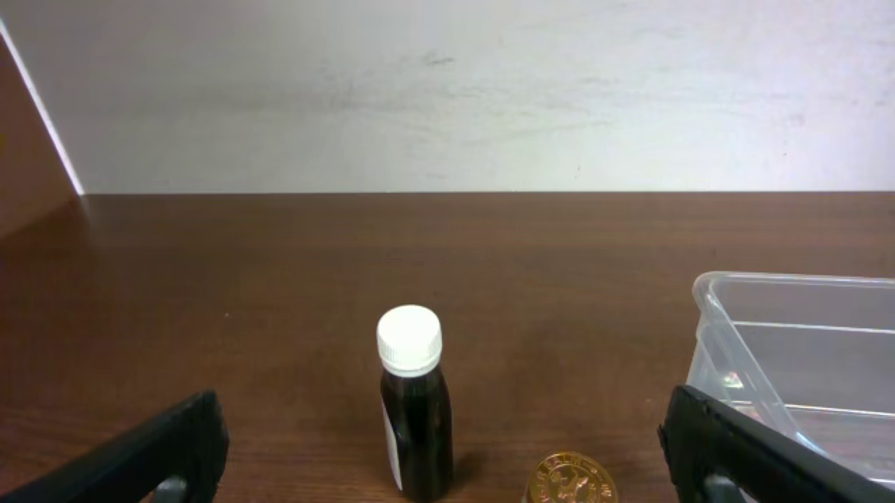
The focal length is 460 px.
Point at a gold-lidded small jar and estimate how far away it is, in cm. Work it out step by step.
Pixel: (568, 479)
Endpoints: (529, 477), (610, 477)
Span in the image = 610 - 529 = 81 px
Real span ≈ 3.7 cm
Depth = focal length × real span / span in the image = 460 × 3.7 / 81 = 21.0 cm
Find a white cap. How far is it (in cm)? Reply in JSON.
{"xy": [410, 340], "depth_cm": 20.3}
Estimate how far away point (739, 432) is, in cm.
7.2
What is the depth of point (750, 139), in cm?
57.7
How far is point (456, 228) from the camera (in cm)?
53.6
